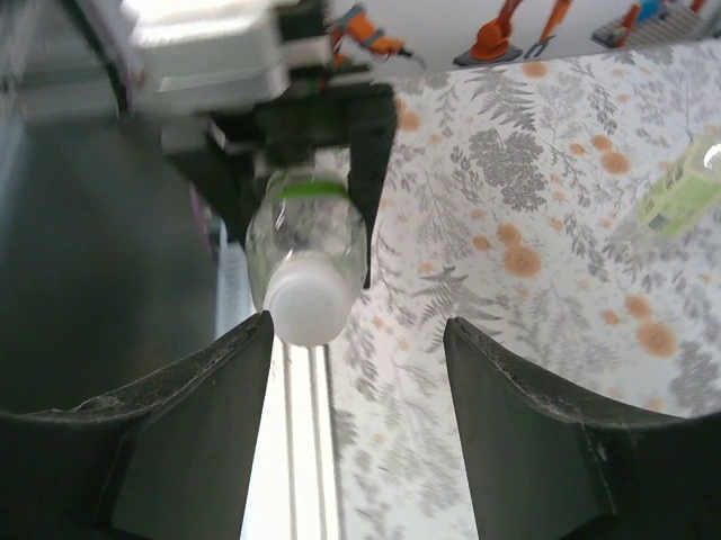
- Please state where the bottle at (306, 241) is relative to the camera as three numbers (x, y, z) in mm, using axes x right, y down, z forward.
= (-24, -12, 191)
